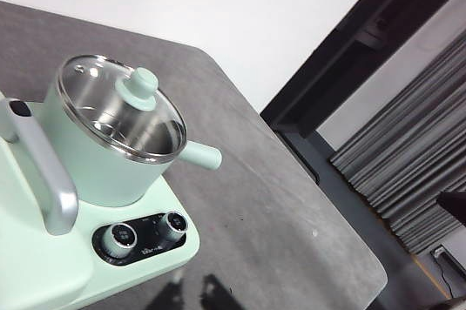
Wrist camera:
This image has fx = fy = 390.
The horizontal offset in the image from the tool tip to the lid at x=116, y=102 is 0.083 metres left.
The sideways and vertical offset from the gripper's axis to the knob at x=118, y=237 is 0.078 metres left and 0.113 metres down.
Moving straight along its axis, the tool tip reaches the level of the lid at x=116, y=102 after 0.322 metres.
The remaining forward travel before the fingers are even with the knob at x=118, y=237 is 0.259 metres.
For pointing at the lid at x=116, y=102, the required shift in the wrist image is up.
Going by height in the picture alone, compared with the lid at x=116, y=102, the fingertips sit lower.
